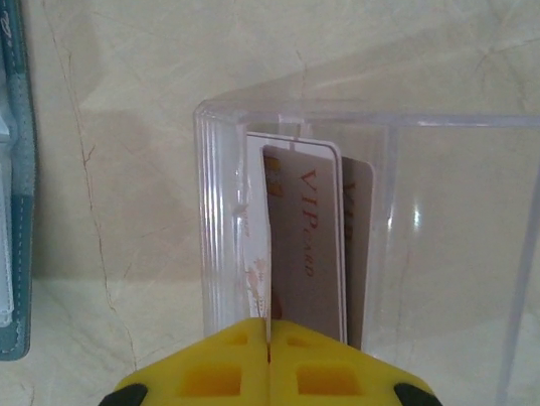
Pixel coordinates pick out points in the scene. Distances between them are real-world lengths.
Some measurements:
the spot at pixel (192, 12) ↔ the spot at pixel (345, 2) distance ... 5.1 centimetres
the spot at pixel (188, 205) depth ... 14.9 centimetres
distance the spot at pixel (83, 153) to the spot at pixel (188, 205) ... 4.2 centimetres
